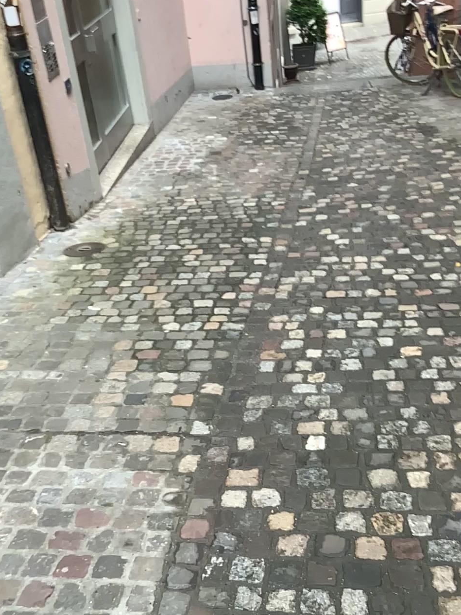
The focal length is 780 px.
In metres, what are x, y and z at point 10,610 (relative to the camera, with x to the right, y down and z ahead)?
(-0.58, 0.80, 2.10)

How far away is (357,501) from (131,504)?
2.33 feet

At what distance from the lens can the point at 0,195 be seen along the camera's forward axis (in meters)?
4.46

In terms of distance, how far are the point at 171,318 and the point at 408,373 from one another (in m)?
1.20

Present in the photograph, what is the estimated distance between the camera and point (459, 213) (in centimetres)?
490

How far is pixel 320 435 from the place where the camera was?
277cm

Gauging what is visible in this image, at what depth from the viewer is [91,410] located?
3022mm

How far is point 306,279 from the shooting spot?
411 centimetres

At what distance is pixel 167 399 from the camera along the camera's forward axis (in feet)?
10.1

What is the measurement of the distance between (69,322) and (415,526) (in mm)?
2078

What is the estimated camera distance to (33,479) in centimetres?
264

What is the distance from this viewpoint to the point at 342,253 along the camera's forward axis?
4.41 meters

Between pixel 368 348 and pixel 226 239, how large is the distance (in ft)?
5.57

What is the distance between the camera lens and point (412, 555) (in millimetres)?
2172

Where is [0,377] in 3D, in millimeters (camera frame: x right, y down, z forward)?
(-959, 292, 3294)

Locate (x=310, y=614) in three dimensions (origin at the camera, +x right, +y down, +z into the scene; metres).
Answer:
(0.21, 0.79, 2.02)

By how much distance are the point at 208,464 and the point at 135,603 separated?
65 cm
